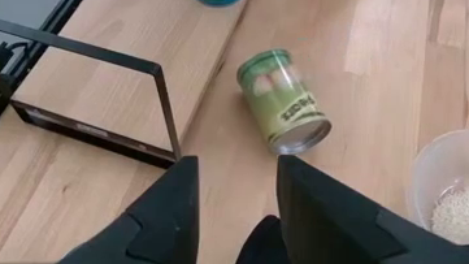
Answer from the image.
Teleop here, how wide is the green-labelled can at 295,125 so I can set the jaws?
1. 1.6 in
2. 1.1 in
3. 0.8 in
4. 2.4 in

4

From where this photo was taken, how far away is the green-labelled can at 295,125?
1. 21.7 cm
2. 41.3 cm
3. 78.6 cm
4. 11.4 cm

2

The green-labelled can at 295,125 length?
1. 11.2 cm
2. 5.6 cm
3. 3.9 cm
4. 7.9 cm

1

